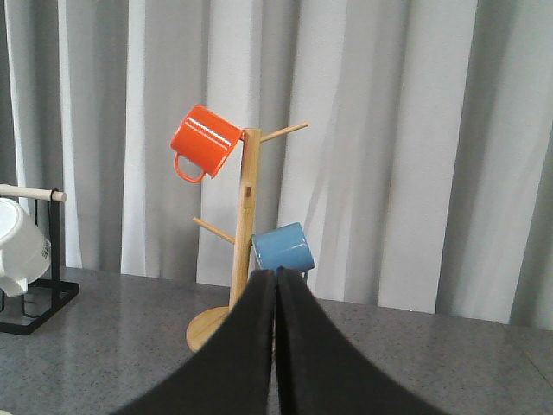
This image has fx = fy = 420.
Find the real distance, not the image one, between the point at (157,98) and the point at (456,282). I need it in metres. ~0.575 metres.
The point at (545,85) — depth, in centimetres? ~59.9 centimetres.
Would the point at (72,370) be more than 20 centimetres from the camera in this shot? Yes.
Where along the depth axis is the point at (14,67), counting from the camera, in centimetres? ~70.9 centimetres.
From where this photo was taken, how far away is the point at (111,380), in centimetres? ~49.3 centimetres.
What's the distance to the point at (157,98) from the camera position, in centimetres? ~68.8 centimetres.
